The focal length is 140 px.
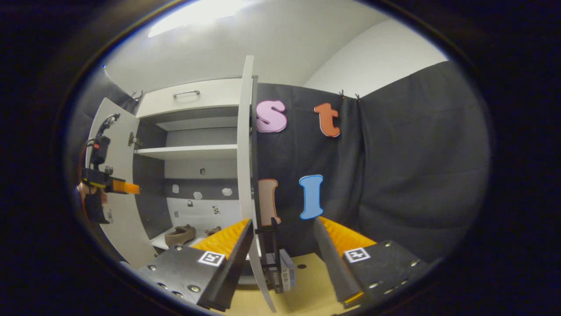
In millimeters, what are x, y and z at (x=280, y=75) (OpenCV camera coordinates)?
(-11, -1557, 1902)

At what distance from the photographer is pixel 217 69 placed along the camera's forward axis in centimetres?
139.2

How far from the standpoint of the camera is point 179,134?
23.39 inches

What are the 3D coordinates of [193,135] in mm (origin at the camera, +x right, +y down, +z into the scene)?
(-446, -144, 611)

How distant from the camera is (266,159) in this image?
73.1 cm

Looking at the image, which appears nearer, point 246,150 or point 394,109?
point 246,150

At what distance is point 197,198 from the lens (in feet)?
1.94

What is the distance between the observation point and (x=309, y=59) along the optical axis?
1499 millimetres

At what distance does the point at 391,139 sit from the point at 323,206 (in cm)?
59.5

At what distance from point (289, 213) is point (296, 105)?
0.73 meters

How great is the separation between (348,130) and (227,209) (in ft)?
2.83

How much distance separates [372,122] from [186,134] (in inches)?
42.95

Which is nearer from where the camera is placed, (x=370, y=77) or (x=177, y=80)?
(x=370, y=77)

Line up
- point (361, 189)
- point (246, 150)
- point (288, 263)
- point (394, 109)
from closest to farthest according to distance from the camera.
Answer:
point (246, 150)
point (288, 263)
point (394, 109)
point (361, 189)

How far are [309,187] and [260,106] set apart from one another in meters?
0.59

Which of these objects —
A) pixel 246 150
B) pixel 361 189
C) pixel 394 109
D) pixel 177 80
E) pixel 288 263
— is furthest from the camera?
pixel 177 80

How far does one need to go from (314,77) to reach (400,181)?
205.0 centimetres

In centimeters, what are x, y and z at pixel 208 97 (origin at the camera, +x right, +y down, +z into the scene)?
(-24.8, -24.7, 39.3)

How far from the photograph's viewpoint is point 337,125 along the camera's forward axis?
0.81 meters

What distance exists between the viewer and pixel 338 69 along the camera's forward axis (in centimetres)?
131.0

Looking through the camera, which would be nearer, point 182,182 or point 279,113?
point 182,182

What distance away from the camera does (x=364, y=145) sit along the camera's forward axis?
789mm

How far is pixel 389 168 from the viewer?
0.61m
